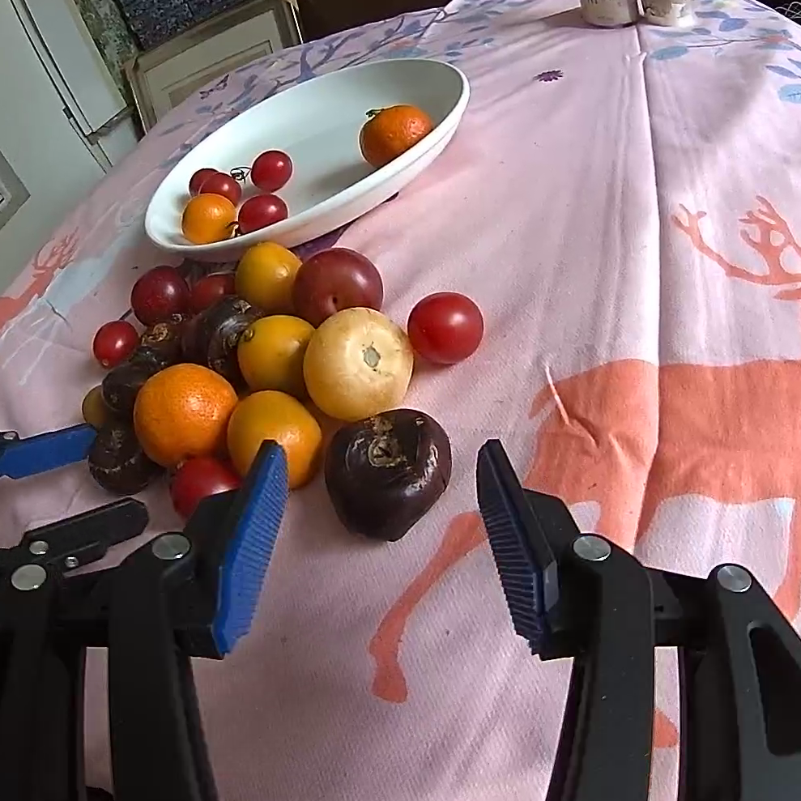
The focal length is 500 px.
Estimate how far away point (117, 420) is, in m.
0.213
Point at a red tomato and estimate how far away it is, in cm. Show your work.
Position in the image: (445, 325)
Edge pixels: (407, 328), (483, 328)
Apparent size = 483 - 407 = 76 px
Real size ~ 2.9 cm
Depth = focal length * real size / apparent size = 500 * 2.9 / 76 = 19.1 cm
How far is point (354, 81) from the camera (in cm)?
41.6
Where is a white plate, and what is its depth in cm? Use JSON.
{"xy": [315, 120], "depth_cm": 42.1}
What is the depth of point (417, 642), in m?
0.125
